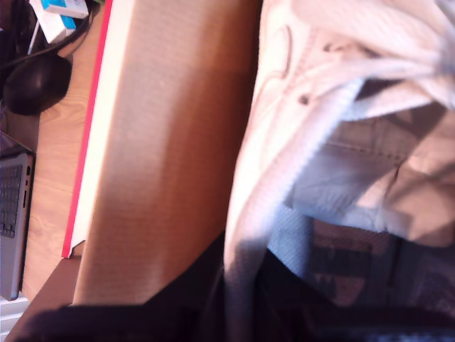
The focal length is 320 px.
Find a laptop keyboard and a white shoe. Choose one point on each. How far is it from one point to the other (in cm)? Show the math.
Laptop keyboard: pixel (11, 206), depth ≈ 52.6 cm
White shoe: pixel (298, 142), depth ≈ 9.5 cm
Gap across the image ≈ 38.3 cm
Depth gap = 52.6 - 9.5 = 43.1 cm
Straight-line distance = √(gap across the image² + depth gap²) = √(38.3² + 43.1²) = 57.7 cm
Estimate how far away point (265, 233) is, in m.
0.093
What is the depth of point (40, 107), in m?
0.493
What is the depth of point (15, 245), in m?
0.494
